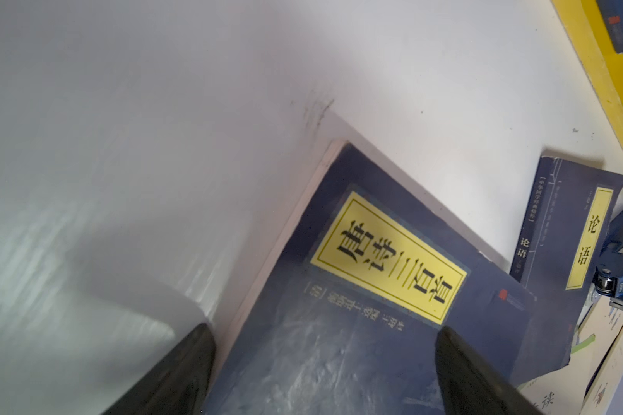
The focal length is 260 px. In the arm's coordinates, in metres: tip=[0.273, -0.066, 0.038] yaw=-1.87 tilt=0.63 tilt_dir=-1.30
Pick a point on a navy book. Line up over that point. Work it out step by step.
Navy book: at (575, 191)
Spot straight below the gripper: (312, 322)
Gap right in the picture ~ 0.241 m
Gap up in the picture ~ 0.028 m
Picture right, in the arm's axes = (cos(yaw), sin(yaw)) = (cos(-1.87), sin(-1.87)) = (-0.295, -0.956)
Picture up, in the arm's axes = (-sin(yaw), cos(yaw)) = (0.956, -0.295)
Move = gap right * picture right + gap up * picture up = 0.241 * (-0.295, -0.956) + 0.028 * (0.956, -0.295) = (-0.044, -0.239) m
Target = tip + move = (0.273, -0.066) + (-0.044, -0.239) = (0.229, -0.305) m
Length of the move = sqrt((-0.044)**2 + (-0.239)**2) = 0.243 m
Already lined up (within 0.02 m)? 0.243 >= 0.02, so no
